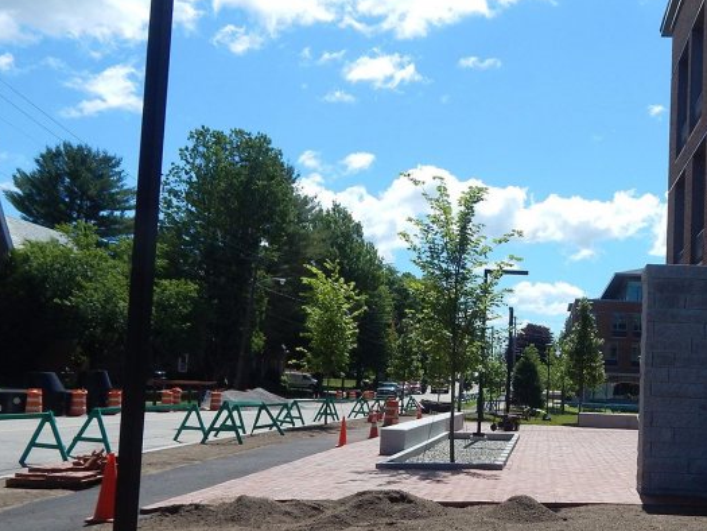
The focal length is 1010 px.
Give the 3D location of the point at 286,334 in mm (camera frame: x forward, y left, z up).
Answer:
(73528, 4796, -4990)

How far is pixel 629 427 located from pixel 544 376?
24.8 m

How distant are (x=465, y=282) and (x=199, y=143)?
49.0 m

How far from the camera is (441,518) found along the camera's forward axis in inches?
409

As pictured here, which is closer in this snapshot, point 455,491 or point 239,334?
point 455,491

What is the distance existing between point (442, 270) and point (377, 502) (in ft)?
31.3

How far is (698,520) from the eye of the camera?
10322 mm

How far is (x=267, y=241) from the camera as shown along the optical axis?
213 feet

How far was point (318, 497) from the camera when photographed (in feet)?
41.2

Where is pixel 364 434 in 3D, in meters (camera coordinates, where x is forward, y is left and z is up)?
(28.16, -0.31, -4.69)

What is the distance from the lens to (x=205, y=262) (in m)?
64.7

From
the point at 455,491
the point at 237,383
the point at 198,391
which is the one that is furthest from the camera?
the point at 237,383

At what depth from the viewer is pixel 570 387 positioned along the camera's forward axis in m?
50.6

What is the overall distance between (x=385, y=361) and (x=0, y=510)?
6415 cm

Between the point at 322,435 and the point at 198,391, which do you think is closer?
the point at 322,435

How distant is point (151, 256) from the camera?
7.58 m

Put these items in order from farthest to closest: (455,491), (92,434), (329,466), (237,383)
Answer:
(237,383), (92,434), (329,466), (455,491)

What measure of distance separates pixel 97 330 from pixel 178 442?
3050cm

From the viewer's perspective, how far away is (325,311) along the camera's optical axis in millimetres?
36338

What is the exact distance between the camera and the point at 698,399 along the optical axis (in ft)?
41.5

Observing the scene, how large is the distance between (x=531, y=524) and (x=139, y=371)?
14.9 feet

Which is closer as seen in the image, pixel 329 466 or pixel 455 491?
pixel 455 491

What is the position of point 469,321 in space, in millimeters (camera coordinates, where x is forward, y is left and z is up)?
(20268, -2339, -1129)
